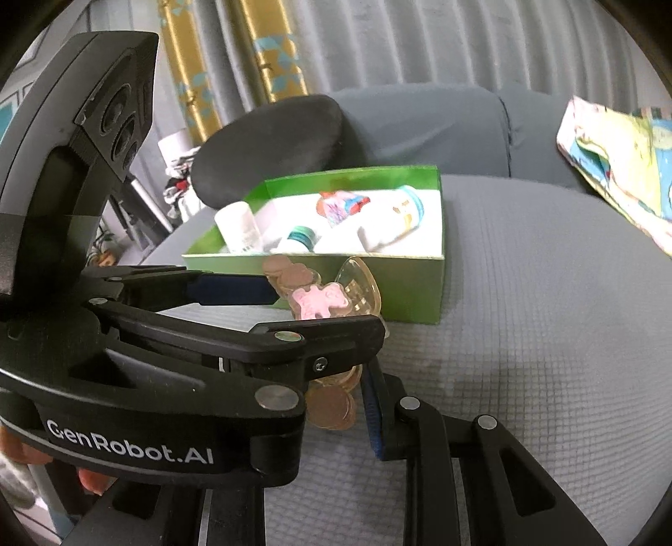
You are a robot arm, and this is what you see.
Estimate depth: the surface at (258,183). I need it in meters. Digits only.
0.455
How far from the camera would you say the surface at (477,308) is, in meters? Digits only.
0.208
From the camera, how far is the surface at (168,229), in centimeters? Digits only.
124.6
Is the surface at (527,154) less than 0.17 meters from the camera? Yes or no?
no
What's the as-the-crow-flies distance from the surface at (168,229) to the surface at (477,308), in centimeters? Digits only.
154.2
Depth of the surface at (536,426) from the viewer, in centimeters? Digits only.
11.6
